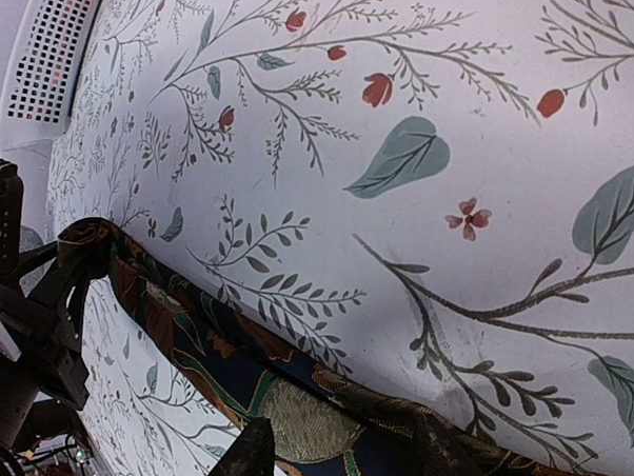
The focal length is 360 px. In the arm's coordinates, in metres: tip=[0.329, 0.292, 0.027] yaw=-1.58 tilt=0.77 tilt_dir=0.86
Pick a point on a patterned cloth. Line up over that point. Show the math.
Patterned cloth: at (356, 443)
Spot straight below the gripper: (362, 417)
Error right in the picture ≈ -0.002 m
Error up in the picture ≈ -0.009 m
Picture right, in the arm's axes = (cos(yaw), sin(yaw)) = (cos(-1.58), sin(-1.58)) = (-0.009, -1.000)
Picture up, in the arm's axes = (-sin(yaw), cos(yaw)) = (1.000, -0.009)
Move = error right × picture right + error up × picture up = -0.002 × (-0.009, -1.000) + (-0.009) × (1.000, -0.009) = (-0.009, 0.002) m
Goal = tip + move = (0.329, 0.292) + (-0.009, 0.002) = (0.320, 0.294) m
Length of the move = √((-0.009)² + 0.002²) = 0.009 m
Lined up already (within 0.02 m)? 0.009 < 0.02, so yes
